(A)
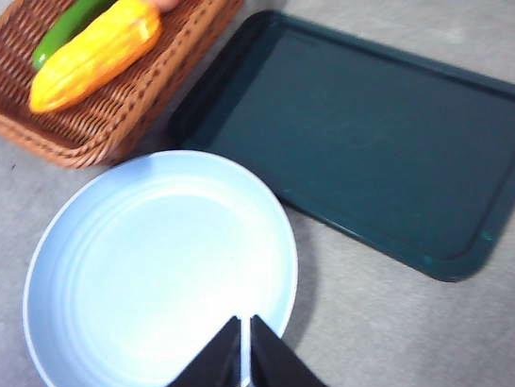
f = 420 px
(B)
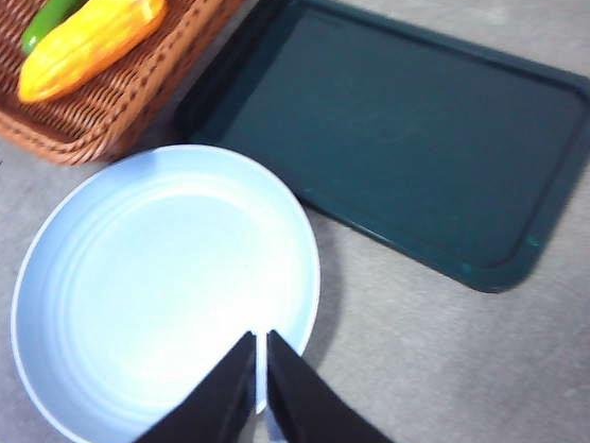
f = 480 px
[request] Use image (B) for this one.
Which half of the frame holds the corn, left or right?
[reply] Left
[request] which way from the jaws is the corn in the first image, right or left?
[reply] Left
